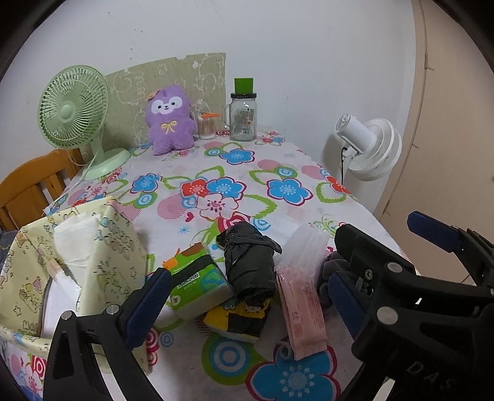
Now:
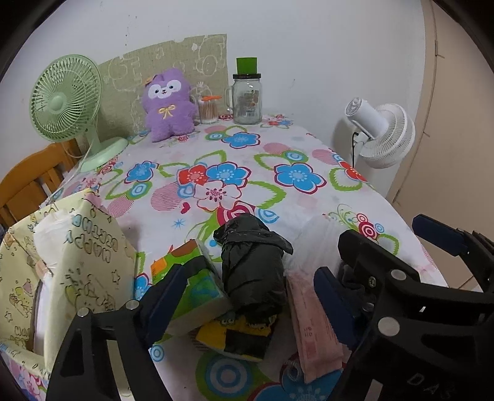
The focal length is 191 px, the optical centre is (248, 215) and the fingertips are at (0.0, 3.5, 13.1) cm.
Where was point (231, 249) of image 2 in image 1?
[233, 248]
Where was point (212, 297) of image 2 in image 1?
[218, 285]
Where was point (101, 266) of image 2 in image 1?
[123, 261]
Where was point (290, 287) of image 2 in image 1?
[280, 280]
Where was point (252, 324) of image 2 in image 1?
[250, 308]
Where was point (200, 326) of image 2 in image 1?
[207, 311]
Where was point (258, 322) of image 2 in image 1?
[255, 305]
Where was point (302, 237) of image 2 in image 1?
[290, 241]
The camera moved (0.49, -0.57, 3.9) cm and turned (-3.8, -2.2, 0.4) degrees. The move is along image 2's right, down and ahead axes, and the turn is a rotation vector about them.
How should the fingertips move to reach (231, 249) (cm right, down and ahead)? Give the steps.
Same point in image 1: (233, 248)
Lens distortion: small
With the camera's turn undone = (233, 248) rotated by (3.8, 2.2, -0.4) degrees = (241, 235)
Disparity in y = 235 − 249 = -14 px
Pixels from centre = 235 − 215 = 20 px
Depth = (focal length × move down − pixels from centre × move ahead) / disparity = (191 × (-0.57) − 20 × 3.9) / (-14) = (-108.87 − 78) / (-14) = -186.87 / (-14) = 13.3 cm
Right of the camera = (x − centre x) × depth / focal length = (231 − 248) × 13.3 / 191 = -1.2 cm
Down from the camera = (y − centre y) × depth / focal length = (249 − 215) × 13.3 / 191 = 2.4 cm
From the fingertips = (right, down, depth) − fingertips = (-1.2, 2.4, 13.3) − (0.0, 3.5, 13.1) = (-1.2, -1.1, 0.2) cm
Between the fingers? maybe
